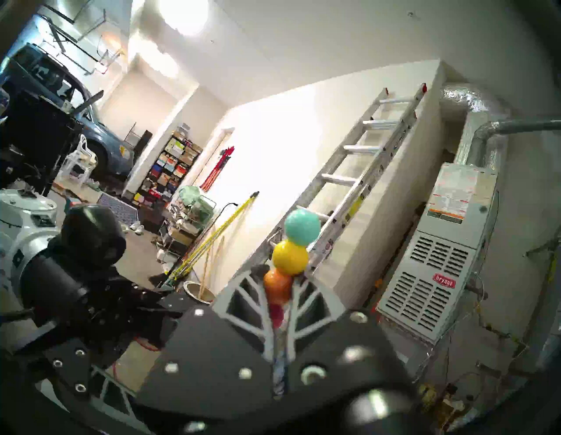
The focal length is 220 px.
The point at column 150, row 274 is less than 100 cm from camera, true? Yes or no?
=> no
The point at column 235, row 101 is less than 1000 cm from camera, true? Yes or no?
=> yes
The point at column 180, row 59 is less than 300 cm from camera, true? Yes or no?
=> no
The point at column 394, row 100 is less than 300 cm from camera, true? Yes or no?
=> yes
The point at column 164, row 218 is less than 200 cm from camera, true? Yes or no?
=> no
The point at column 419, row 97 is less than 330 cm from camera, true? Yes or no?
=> yes
